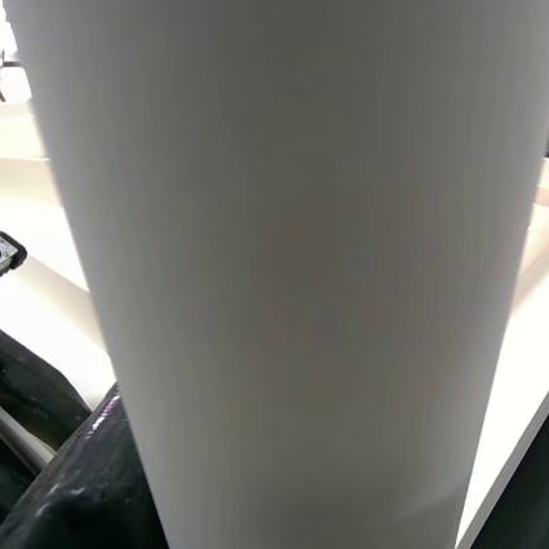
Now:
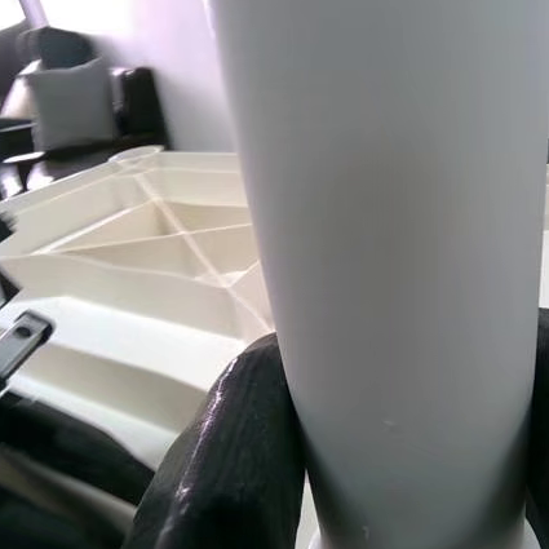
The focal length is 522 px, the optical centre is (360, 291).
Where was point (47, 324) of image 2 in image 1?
[17, 250]
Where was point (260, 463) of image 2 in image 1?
on the gripper
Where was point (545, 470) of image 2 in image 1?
on the gripper
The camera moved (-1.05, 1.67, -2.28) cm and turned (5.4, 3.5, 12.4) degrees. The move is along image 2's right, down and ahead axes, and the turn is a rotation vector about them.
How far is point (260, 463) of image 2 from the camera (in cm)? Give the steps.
In image 1: it moves with the camera, so can't triangulate
Estimated depth ≈ 6.1 cm
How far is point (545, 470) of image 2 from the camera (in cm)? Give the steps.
In image 1: it moves with the camera, so can't triangulate
Estimated depth ≈ 6.9 cm
